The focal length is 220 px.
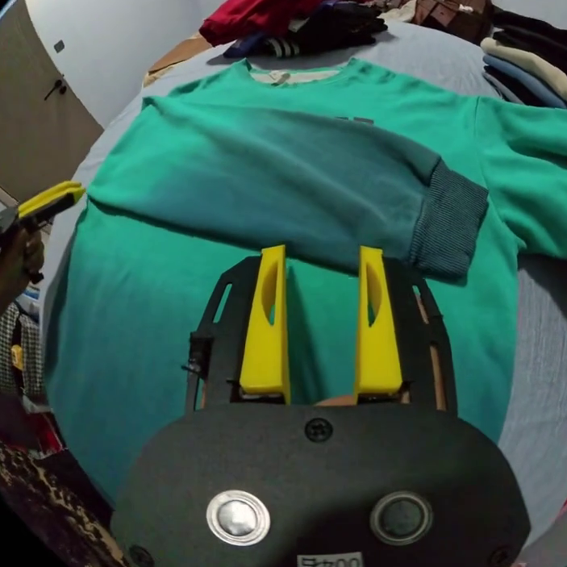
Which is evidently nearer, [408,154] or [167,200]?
[408,154]

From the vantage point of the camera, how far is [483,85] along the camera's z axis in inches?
7.71

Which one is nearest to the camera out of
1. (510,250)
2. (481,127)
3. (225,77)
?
(510,250)

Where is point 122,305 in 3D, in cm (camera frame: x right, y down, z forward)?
(-18.1, 2.8, 22.2)

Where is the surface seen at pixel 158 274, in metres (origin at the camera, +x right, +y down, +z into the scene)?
(-0.131, -0.006, 0.219)

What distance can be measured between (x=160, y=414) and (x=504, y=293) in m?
0.325

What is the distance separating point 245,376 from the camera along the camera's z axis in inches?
2.71

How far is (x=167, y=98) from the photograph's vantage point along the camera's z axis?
29.9cm

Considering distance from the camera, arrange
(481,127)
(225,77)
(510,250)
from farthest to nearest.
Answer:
(225,77) → (481,127) → (510,250)

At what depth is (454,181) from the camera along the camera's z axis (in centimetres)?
14.6

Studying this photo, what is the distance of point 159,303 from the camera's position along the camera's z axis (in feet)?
0.690

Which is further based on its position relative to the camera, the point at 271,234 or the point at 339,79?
the point at 339,79

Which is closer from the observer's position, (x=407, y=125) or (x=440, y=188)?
(x=440, y=188)

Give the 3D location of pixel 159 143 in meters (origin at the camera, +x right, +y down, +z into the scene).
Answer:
(-0.196, -0.198, 0.273)

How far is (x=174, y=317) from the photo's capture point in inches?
7.96

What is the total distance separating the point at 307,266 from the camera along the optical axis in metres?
0.184

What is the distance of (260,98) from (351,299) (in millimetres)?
307

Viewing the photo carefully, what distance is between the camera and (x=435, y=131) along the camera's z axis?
0.608ft

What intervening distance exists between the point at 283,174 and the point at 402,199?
11.2 centimetres

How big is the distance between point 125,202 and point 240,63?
0.332 metres

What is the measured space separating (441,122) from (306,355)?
1.025 ft

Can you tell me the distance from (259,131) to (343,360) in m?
0.254

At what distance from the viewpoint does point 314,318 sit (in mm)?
173
